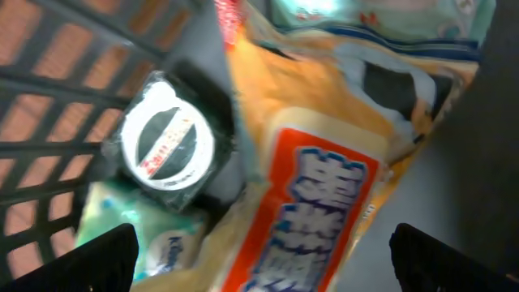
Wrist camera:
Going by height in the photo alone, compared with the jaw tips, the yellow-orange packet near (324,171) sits higher.
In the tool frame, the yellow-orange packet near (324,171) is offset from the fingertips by 0.02 metres to the right, 0.03 metres up and 0.00 metres back.
